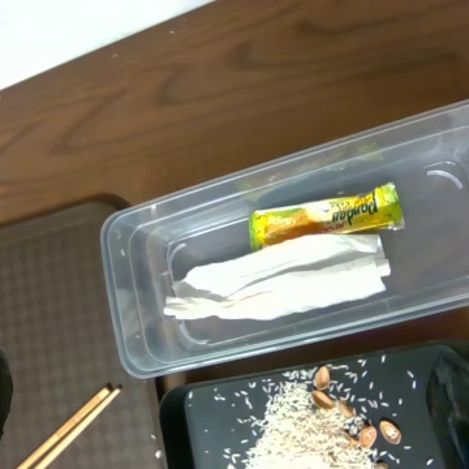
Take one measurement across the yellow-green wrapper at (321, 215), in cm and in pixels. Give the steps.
True span ≈ 12.9 cm
Opposite edges: (250, 226), (399, 204)
Span in the image = √((399 − 250)² + (226 − 204)²) = 151 px
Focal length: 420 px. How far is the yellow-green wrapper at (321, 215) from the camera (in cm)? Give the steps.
Depth = focal length × true span / span in the image = 420 × 12.9 / 151 = 35.9 cm
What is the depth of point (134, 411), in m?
0.413
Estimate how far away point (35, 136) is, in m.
0.506
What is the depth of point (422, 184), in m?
0.373
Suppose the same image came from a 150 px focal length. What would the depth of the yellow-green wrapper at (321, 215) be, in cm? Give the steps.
Depth = focal length × true span / span in the image = 150 × 12.9 / 151 = 12.8 cm
